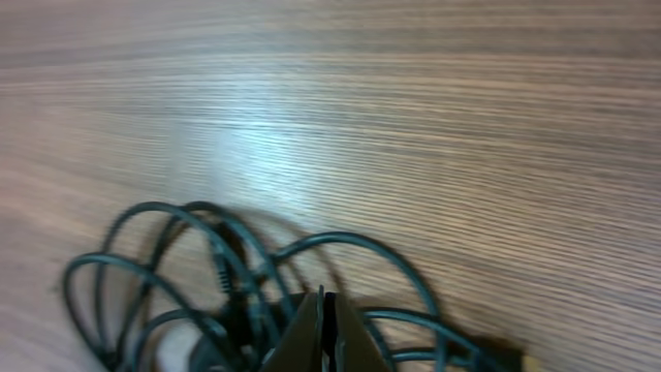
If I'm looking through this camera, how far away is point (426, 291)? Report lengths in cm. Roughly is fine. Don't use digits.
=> Sixteen centimetres.
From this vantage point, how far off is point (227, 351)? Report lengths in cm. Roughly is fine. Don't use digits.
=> Nineteen centimetres.
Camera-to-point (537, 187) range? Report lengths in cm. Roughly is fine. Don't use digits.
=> Fifteen centimetres.
